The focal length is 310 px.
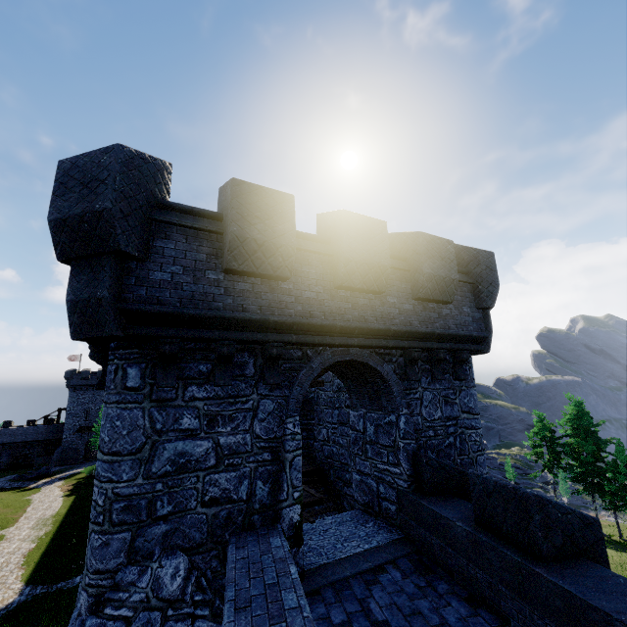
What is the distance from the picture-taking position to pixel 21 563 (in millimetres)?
24000

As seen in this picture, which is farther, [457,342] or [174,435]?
[457,342]

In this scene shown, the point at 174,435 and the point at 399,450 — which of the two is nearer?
the point at 174,435

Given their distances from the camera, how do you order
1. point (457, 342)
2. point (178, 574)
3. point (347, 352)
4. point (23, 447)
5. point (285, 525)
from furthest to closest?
point (23, 447) → point (457, 342) → point (347, 352) → point (285, 525) → point (178, 574)

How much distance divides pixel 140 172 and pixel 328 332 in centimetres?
472

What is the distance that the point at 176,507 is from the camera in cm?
534

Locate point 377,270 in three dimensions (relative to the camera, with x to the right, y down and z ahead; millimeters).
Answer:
(1530, -1016, 7477)

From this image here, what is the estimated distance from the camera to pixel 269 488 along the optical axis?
6.14m

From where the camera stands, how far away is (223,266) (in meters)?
5.93

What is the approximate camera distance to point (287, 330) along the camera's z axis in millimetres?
6602

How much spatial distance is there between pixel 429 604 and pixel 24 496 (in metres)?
55.0

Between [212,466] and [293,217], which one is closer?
[212,466]

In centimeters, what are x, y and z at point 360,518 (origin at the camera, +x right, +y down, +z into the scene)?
(126, 554, 846)

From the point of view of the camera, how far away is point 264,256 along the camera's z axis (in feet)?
20.2

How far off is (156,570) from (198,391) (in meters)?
2.74

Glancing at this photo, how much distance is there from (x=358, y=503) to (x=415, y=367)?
4.33 metres

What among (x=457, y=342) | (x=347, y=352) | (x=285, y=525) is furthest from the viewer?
(x=457, y=342)

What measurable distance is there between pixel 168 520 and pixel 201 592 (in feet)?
4.11

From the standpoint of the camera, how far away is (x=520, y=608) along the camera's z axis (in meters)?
4.50

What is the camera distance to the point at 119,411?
5.29m

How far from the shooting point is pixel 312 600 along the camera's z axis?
539 cm

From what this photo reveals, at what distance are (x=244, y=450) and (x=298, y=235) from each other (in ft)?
15.3

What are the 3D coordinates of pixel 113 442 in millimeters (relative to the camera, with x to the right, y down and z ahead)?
(-3305, 2125, 5172)
